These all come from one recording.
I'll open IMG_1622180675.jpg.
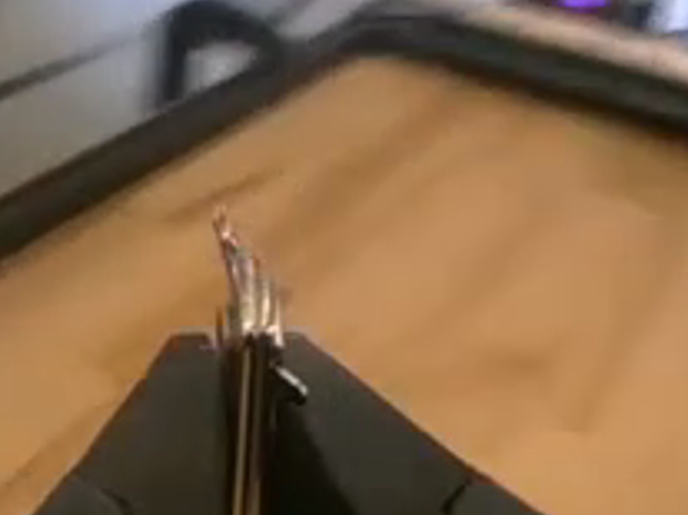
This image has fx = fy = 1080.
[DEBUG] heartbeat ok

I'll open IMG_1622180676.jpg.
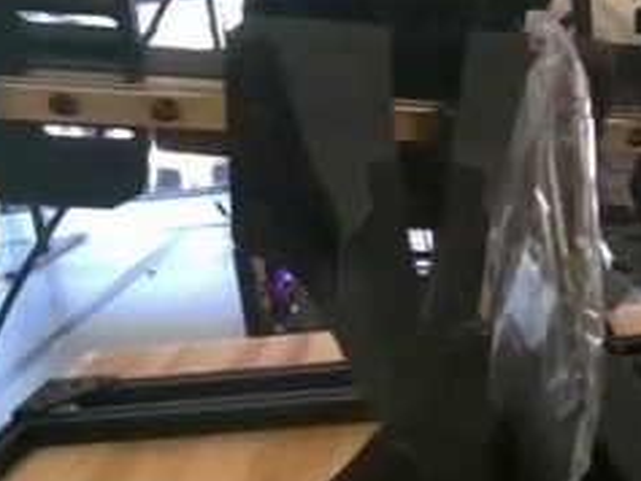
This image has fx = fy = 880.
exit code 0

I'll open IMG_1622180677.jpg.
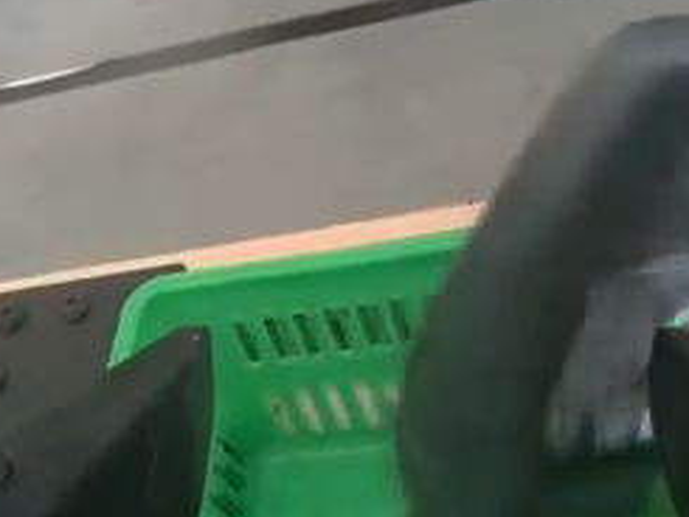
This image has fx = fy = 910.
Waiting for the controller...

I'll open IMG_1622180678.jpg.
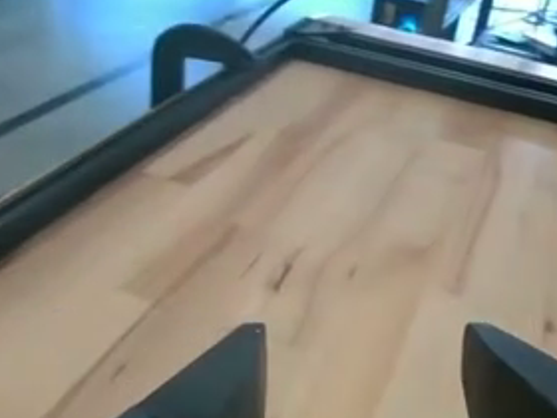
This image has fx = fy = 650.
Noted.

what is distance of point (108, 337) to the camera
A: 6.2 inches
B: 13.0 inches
B
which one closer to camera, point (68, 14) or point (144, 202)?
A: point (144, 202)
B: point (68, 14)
A
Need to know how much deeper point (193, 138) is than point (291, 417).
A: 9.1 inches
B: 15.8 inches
A
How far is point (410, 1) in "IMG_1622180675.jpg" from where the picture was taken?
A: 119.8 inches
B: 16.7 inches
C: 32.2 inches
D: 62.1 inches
C
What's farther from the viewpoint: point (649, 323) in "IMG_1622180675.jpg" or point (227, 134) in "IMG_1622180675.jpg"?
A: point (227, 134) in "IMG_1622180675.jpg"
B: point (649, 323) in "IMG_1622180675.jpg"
A
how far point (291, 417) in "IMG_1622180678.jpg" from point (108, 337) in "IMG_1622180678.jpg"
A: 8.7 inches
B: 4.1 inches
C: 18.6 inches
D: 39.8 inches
B
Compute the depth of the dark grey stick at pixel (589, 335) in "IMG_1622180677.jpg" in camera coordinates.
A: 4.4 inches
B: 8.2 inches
A
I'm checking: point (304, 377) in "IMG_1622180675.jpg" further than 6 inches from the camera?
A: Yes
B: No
B
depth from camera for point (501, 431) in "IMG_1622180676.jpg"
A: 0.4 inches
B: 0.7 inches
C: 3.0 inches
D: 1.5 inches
C
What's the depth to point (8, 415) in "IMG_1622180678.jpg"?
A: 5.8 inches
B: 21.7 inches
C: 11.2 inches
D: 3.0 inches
C
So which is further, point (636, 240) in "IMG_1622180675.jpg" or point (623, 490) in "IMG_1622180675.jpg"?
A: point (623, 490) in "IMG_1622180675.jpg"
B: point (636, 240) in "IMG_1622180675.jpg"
B
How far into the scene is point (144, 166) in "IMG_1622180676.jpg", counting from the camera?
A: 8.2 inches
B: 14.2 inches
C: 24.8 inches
A
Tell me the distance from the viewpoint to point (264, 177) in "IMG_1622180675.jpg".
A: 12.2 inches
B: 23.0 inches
B
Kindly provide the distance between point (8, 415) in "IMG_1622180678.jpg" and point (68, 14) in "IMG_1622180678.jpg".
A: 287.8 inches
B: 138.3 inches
B
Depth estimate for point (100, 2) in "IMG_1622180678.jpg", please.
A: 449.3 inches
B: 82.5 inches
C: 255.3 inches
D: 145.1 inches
D
